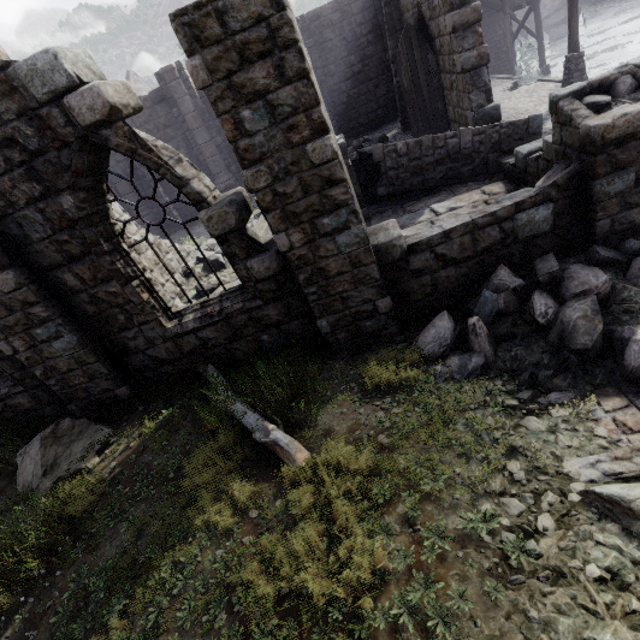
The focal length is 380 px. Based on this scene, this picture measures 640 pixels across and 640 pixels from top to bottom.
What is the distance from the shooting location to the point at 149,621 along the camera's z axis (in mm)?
3822

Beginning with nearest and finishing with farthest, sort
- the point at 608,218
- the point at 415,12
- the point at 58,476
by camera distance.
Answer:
the point at 608,218
the point at 58,476
the point at 415,12

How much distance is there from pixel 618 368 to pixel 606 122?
3.32 meters

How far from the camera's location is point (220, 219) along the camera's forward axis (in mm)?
6194

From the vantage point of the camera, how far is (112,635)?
3978mm

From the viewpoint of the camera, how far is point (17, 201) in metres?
6.14

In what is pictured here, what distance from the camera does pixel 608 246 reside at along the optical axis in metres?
6.09

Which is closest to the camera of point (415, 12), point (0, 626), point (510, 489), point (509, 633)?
point (509, 633)

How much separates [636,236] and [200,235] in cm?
1527

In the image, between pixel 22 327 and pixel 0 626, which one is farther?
pixel 22 327

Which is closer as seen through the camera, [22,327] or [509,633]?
[509,633]

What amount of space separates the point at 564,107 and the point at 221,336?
6.77 m

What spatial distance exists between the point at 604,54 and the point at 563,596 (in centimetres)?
3749

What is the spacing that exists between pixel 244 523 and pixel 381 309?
395 centimetres

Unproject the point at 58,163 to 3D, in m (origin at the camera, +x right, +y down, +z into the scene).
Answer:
(-3.70, -2.21, 5.86)

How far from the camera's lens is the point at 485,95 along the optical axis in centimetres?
1114

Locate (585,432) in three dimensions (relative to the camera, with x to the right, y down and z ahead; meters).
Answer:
(3.12, 1.32, 4.26)

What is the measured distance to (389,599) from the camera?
11.0 feet

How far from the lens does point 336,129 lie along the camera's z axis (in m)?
22.4

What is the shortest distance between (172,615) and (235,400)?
9.27 ft

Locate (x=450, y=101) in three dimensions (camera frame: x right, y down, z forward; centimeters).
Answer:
(433, -713, 1292)

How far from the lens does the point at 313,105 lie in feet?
16.9

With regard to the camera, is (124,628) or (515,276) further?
(515,276)
